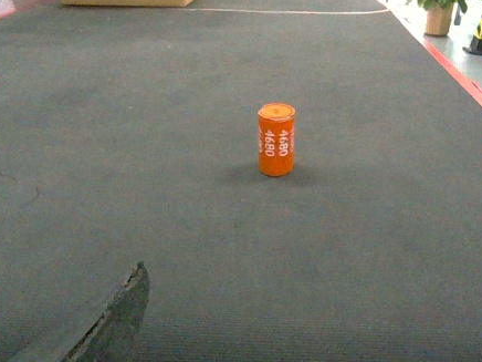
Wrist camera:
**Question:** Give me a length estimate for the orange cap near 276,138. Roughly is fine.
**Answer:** 90 mm

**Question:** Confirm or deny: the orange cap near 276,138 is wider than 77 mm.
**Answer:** no

